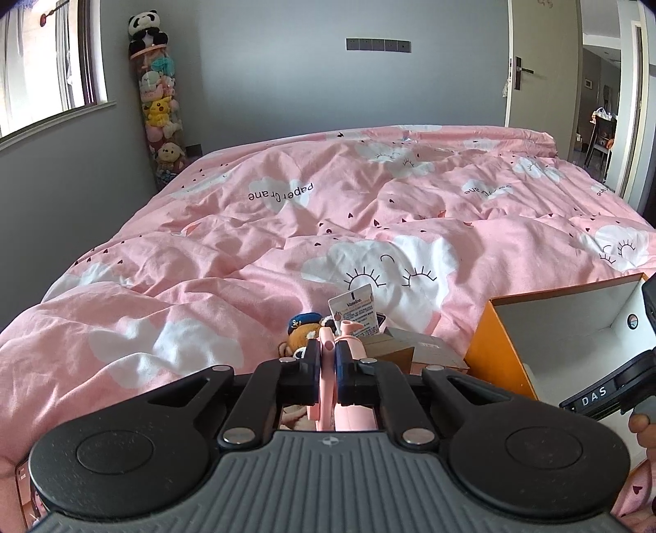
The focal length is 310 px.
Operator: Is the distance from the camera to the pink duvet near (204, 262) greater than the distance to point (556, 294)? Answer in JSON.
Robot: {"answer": true}
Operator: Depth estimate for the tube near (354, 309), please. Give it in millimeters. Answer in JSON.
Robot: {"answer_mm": 322}
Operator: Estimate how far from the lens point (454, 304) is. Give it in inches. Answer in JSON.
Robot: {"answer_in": 15.2}
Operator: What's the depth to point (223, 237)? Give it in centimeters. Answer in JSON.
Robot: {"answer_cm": 53.9}
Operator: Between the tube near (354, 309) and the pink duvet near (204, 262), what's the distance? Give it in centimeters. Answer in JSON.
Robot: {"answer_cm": 26.1}
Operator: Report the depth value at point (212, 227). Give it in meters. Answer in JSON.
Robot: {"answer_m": 0.588}
